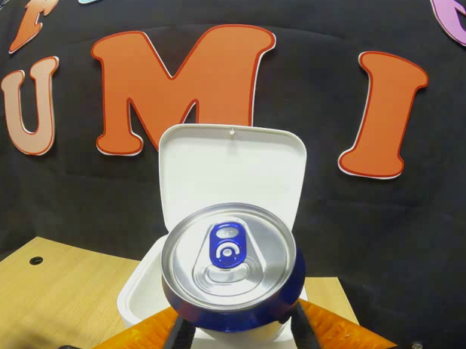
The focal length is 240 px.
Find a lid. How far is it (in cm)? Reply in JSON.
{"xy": [227, 162], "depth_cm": 30.1}
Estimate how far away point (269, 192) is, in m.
0.315
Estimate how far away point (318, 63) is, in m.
0.334
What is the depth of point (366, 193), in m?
0.472
